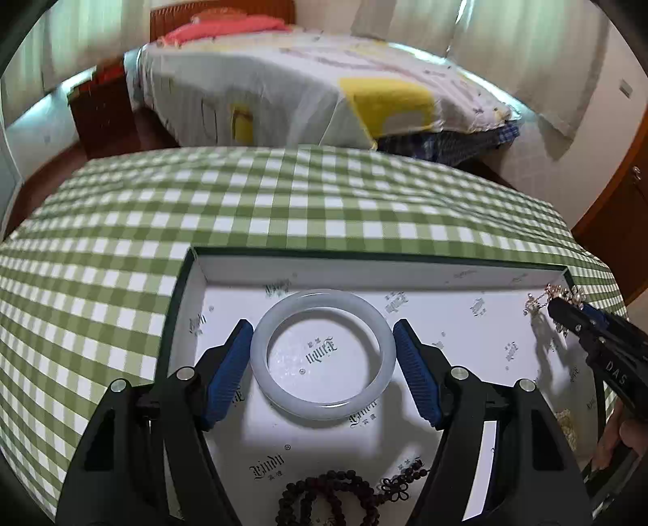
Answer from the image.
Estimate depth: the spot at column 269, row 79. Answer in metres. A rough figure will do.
approx. 0.30 metres
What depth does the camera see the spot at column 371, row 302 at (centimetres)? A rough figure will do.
approx. 16 centimetres
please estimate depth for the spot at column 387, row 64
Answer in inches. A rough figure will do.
approx. 18 inches
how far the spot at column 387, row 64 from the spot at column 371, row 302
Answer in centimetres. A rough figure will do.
approx. 59 centimetres
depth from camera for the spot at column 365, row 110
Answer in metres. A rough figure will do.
approx. 0.27 metres
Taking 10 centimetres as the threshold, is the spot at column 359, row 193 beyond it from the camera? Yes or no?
yes
